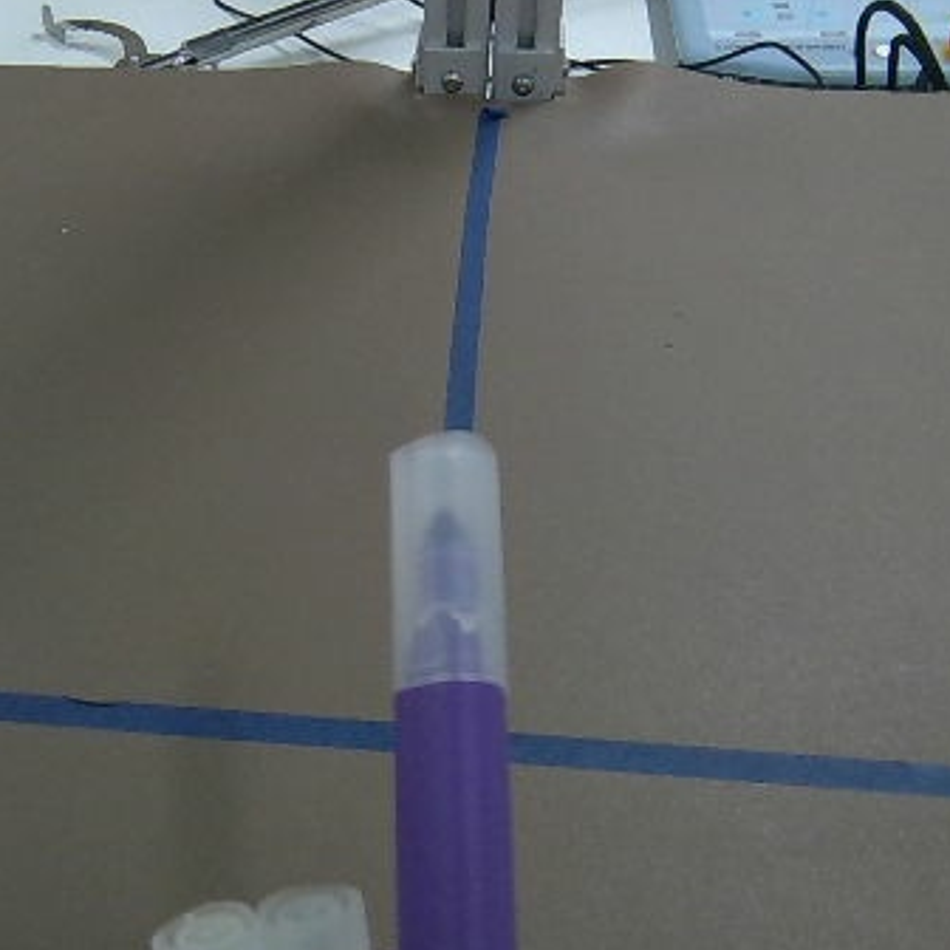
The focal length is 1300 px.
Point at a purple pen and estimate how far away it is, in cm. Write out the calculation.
Position in the image: (453, 798)
Edge pixels: (396, 821), (509, 819)
Size in the image = √((509 − 396)² + (821 − 819)²) = 113 px
Physical size ≈ 1.5 cm
Depth = focal length × physical size ÷ size in the image = 1300 × 1.5 ÷ 113 = 17.3 cm
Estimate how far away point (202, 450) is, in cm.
43.9
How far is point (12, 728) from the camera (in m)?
0.36
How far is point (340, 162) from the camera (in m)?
0.58
